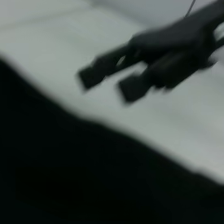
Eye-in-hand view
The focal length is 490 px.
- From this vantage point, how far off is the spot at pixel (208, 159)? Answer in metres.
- approx. 0.563 m
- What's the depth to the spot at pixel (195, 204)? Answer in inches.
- approx. 18.3 in
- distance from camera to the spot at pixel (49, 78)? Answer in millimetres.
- approx. 582 mm
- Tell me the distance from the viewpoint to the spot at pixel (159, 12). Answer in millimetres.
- approx. 954 mm
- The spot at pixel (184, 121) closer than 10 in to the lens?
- no
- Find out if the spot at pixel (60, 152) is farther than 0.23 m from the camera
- yes
